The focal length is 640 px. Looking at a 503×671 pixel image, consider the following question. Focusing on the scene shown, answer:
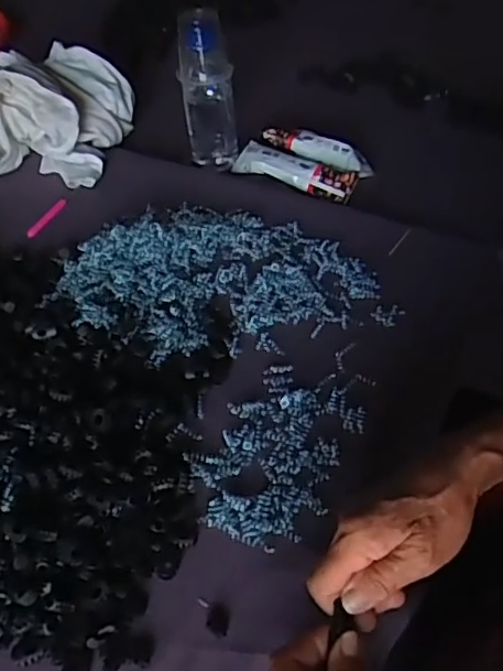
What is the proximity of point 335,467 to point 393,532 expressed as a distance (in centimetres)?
15.4

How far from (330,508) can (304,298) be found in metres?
0.22

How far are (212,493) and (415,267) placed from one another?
1.127 ft

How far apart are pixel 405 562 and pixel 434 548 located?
0.059 ft

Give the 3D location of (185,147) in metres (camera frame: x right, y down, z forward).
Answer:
(-0.087, -0.248, 0.835)

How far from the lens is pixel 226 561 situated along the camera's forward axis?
0.48 m

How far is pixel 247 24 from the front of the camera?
1134mm

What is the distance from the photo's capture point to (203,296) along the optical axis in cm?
64.4

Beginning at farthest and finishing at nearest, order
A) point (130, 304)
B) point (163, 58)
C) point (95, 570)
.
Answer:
point (163, 58)
point (130, 304)
point (95, 570)

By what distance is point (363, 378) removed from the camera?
575 mm

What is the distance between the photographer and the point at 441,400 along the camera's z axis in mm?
554

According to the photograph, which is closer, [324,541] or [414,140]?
[324,541]

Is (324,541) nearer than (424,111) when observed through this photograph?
Yes

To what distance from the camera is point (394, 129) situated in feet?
2.80

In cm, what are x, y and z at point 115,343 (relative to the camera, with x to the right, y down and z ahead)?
(-12.5, 0.7, 59.0)

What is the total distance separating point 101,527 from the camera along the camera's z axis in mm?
480

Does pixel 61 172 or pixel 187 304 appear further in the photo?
pixel 61 172

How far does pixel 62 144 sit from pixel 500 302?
0.54 meters

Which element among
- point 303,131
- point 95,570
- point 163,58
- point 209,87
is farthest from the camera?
point 163,58

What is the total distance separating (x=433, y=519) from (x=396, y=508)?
0.068ft

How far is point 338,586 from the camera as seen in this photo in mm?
378

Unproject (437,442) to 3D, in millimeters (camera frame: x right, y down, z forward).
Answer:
(152, 87, 528)

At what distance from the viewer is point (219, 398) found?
0.57 m
